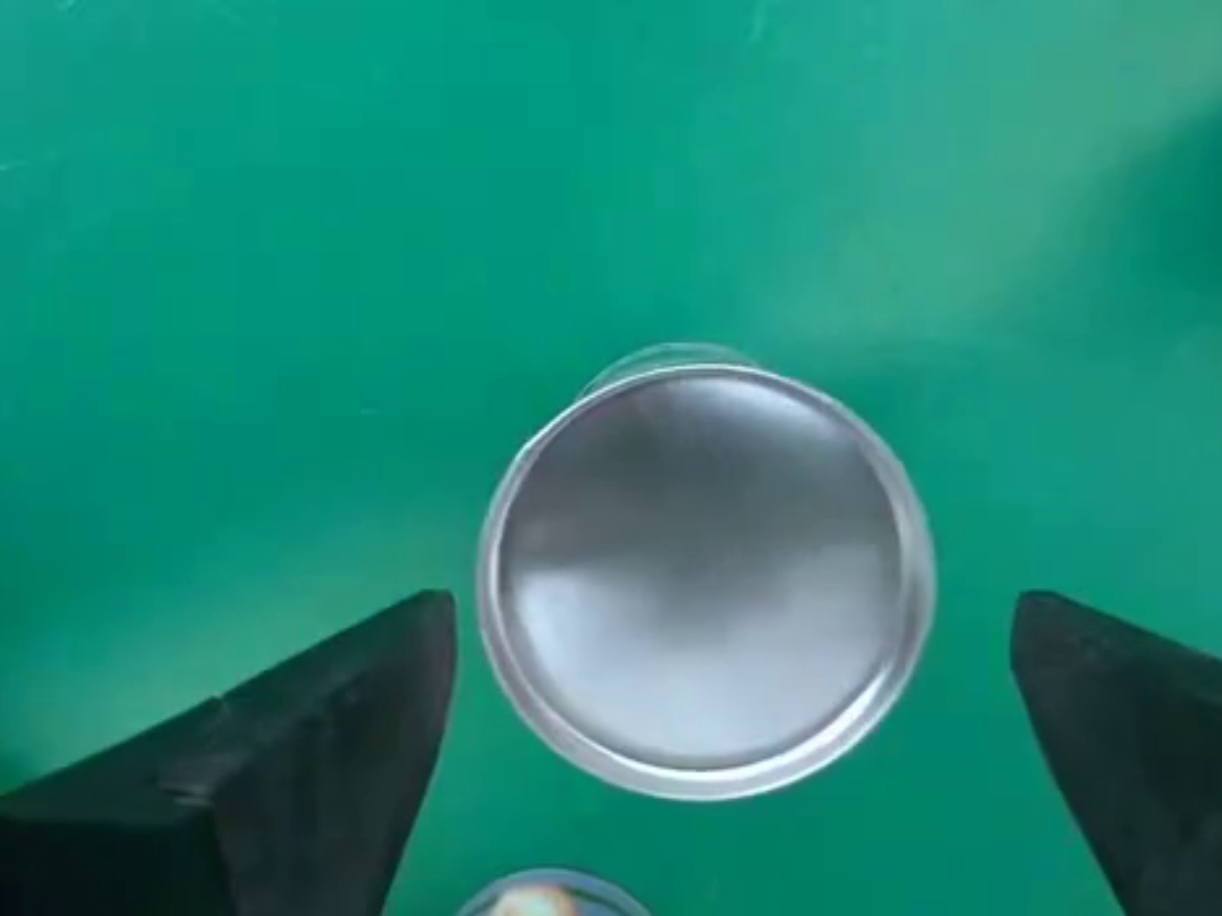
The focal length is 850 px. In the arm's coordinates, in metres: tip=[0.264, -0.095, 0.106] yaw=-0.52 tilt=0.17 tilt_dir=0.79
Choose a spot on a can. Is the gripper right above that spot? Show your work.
Can: at (707, 577)
Where the gripper would land: (739, 626)
Error right in the image ≈ -0.004 m
Error up in the image ≈ 0.008 m
Image right, in the arm's axes = (cos(yaw), sin(yaw)) = (cos(-0.52), sin(-0.52)) = (0.868, -0.497)
Image up, in the arm's axes = (-sin(yaw), cos(yaw)) = (0.497, 0.868)
Move = error right × image right + error up × image up = -0.004 × (0.868, -0.497) + 0.008 × (0.497, 0.868) = (0.001, 0.009) m
Target = tip + move = (0.264, -0.095) + (0.001, 0.009) = (0.265, -0.086) m
Length of the move = √(0.001² + 0.009²) = 0.009 m
Lined up (within 0.02 m)? 0.009 < 0.02, so yes
